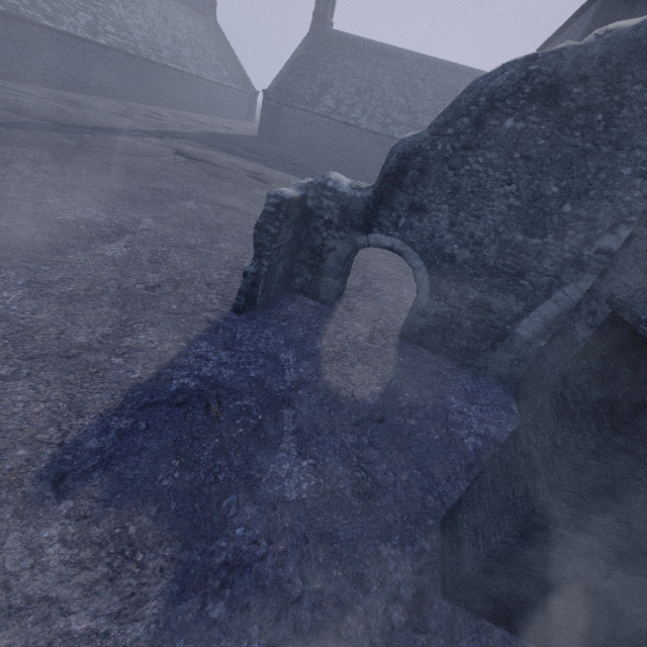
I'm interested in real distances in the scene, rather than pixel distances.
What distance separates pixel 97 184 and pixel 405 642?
969 centimetres

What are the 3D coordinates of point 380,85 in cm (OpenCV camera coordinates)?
(457, -1905, 2589)

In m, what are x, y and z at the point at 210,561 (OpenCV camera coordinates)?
(-0.76, 1.61, 2.19)

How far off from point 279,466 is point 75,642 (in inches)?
61.2

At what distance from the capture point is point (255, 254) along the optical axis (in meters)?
4.54

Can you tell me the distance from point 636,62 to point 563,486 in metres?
4.19

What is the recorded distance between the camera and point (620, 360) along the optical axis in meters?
1.56

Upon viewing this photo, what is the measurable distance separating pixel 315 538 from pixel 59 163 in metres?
10.4

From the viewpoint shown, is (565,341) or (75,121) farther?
(75,121)

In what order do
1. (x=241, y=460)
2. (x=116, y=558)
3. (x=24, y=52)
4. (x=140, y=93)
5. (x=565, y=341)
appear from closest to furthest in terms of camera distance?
(x=116, y=558), (x=241, y=460), (x=565, y=341), (x=24, y=52), (x=140, y=93)

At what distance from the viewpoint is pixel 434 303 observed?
4.93 metres

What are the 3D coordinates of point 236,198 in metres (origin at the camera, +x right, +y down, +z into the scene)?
(-2.63, -3.76, 9.73)

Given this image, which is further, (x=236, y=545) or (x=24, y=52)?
(x=24, y=52)

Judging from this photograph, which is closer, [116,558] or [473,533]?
[116,558]

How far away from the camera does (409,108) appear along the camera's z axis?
25.1 m

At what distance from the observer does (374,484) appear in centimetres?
300

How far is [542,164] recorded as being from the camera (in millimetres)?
3777

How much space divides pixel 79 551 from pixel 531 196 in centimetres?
541

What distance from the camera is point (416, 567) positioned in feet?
8.20

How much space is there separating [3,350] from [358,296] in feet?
16.3

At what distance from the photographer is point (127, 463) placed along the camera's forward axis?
2.58 metres

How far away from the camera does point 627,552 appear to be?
5.54 feet

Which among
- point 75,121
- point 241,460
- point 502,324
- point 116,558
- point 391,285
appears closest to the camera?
point 116,558
